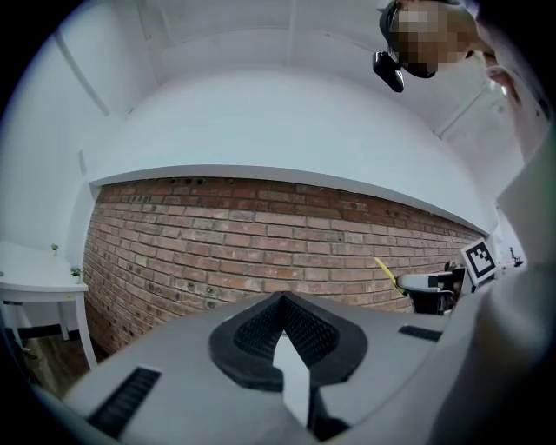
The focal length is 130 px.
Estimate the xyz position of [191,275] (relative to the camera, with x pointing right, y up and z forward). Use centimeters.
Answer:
(-38.8, -22.8, 49.7)

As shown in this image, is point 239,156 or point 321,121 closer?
point 239,156

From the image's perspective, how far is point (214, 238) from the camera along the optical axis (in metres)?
0.552

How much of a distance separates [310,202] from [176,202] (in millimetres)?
697

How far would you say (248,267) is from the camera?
0.527 m

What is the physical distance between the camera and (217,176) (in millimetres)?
639

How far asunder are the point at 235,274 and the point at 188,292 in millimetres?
245

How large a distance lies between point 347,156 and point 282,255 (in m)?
0.554

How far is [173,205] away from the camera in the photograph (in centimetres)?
58.4

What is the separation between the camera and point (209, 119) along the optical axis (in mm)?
582

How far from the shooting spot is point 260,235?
56.8 cm

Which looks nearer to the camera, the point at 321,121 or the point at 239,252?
the point at 239,252

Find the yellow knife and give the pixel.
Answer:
(382, 268)

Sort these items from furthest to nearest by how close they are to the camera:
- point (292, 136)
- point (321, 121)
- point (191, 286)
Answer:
point (321, 121)
point (292, 136)
point (191, 286)

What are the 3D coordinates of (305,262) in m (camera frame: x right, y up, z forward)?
(0.112, -0.165, 0.545)

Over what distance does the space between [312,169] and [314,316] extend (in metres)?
0.538

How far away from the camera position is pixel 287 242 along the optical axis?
1.855ft

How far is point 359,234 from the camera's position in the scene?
0.594 m
